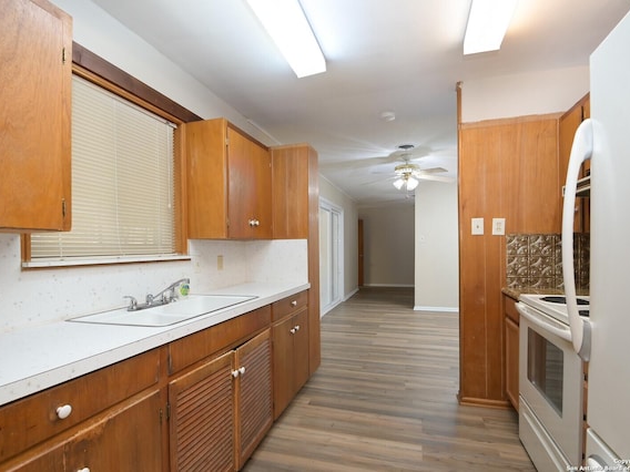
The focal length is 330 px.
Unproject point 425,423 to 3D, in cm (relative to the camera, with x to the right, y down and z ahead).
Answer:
(74, 127, 223)

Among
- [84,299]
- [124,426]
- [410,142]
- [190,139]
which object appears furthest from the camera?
[410,142]

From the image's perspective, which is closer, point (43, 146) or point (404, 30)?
point (43, 146)

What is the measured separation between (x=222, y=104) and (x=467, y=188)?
2.05 metres

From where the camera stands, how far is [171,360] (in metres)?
1.25

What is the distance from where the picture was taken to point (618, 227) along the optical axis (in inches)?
26.4

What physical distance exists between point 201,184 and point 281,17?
1110mm

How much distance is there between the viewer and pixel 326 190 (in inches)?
226

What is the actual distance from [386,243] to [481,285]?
6.97 m

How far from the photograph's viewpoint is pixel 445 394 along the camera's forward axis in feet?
8.69

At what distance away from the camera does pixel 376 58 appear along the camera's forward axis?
7.02 feet

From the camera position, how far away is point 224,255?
106 inches

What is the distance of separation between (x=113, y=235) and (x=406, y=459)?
2.04 m

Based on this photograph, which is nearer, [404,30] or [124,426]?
[124,426]

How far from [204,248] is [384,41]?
1817 millimetres

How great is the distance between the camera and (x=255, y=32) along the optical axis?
1.86 metres

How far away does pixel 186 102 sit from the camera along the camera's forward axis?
7.44ft

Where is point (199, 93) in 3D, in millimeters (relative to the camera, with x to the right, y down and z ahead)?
(-858, -1053, 2401)

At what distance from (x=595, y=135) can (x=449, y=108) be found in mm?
2380

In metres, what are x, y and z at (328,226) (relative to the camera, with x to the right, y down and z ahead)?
(0.26, -0.18, 6.23)

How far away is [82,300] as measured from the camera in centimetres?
150

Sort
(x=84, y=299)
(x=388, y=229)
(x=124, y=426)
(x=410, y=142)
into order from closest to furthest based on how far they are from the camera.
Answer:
(x=124, y=426)
(x=84, y=299)
(x=410, y=142)
(x=388, y=229)

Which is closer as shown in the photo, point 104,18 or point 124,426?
point 124,426
